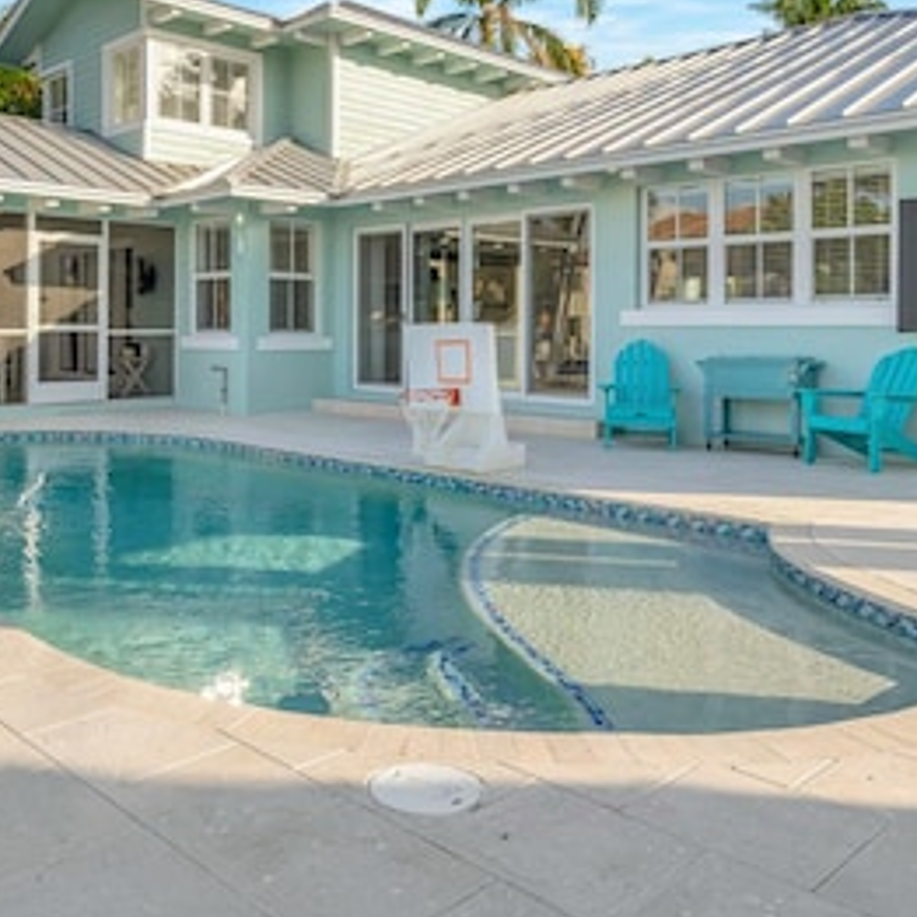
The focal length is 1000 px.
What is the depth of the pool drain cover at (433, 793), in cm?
272.9
